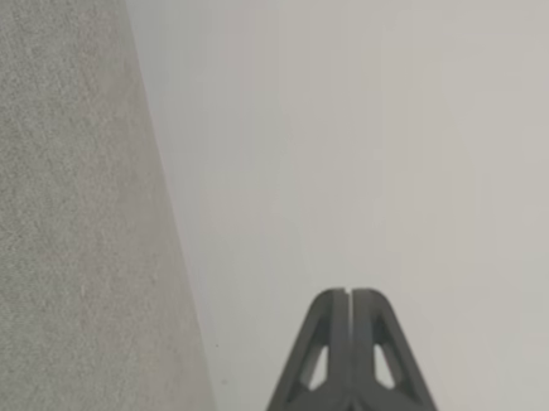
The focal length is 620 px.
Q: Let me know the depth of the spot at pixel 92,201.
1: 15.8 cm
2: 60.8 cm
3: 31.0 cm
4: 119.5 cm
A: 3
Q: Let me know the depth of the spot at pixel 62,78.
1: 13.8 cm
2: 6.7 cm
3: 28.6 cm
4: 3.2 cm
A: 3
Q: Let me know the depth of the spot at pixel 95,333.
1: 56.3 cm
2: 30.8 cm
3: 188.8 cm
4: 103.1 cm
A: 2
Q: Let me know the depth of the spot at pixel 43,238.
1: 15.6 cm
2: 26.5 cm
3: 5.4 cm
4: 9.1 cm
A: 2
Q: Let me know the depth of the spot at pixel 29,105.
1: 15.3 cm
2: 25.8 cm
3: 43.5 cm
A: 2
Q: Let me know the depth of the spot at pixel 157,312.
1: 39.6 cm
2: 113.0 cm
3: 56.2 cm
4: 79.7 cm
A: 1
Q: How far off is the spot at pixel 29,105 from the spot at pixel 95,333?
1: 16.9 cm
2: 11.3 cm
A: 2
